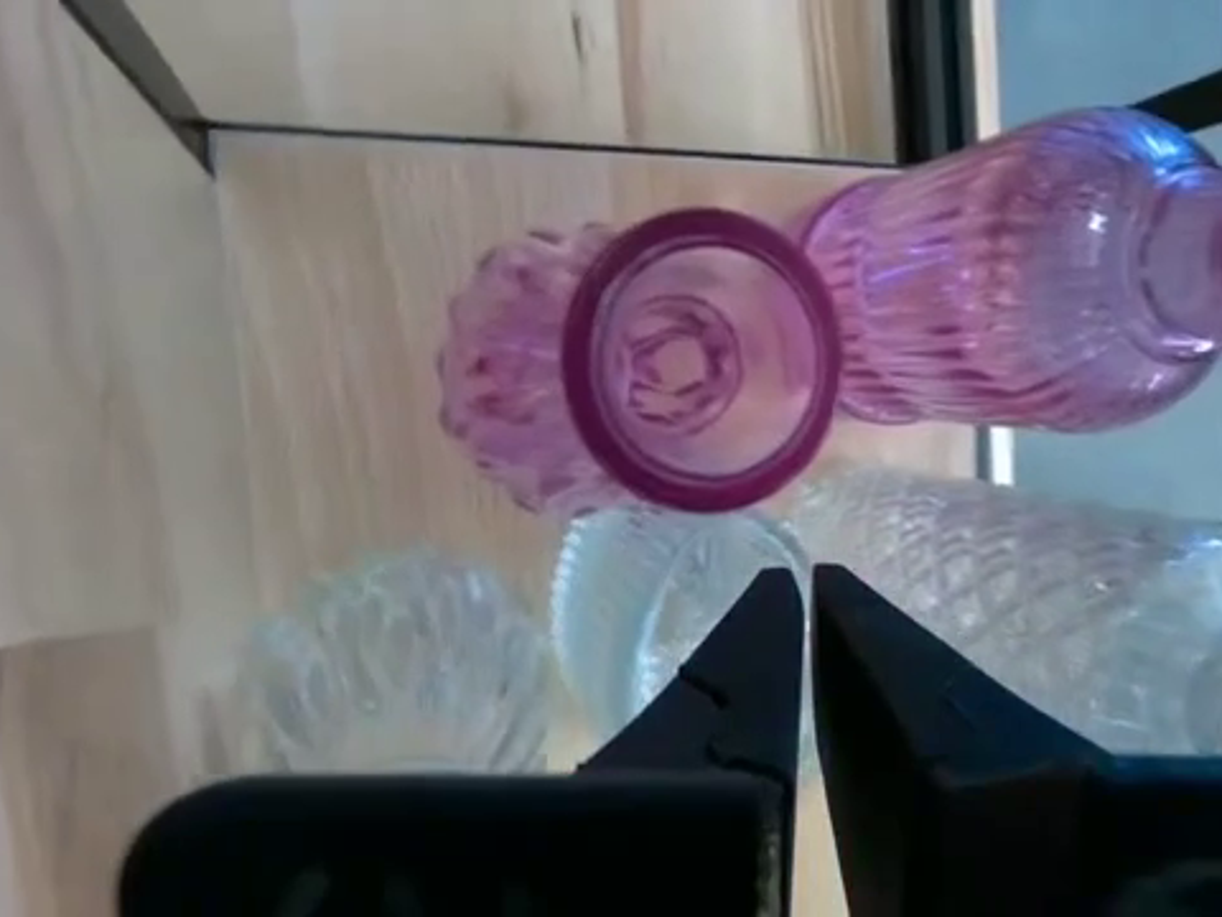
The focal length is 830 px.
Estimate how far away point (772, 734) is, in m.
0.06
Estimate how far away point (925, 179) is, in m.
0.17
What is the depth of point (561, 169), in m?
0.20
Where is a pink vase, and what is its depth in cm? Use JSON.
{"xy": [1057, 266], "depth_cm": 14.0}
